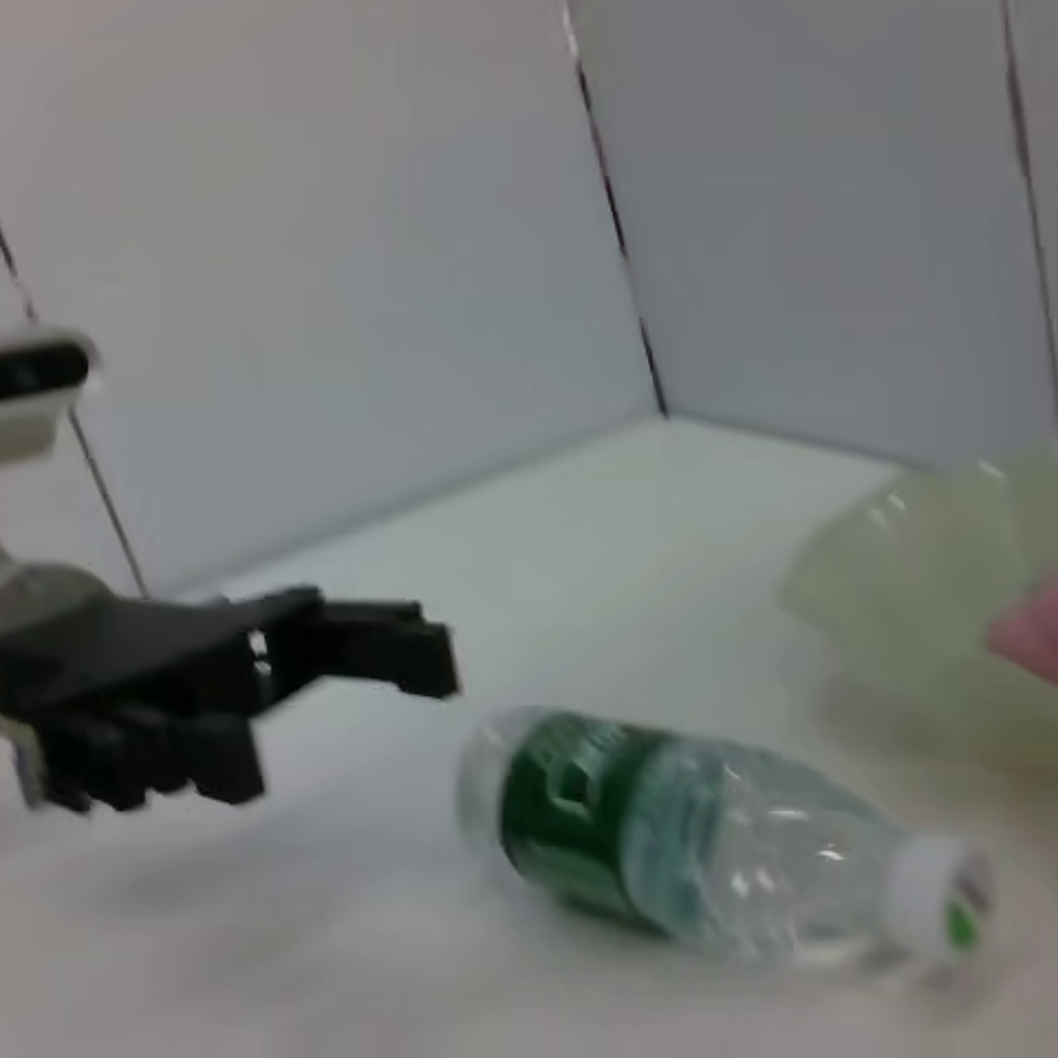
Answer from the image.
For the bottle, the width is six centimetres.
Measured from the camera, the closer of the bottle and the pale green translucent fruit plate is the bottle.
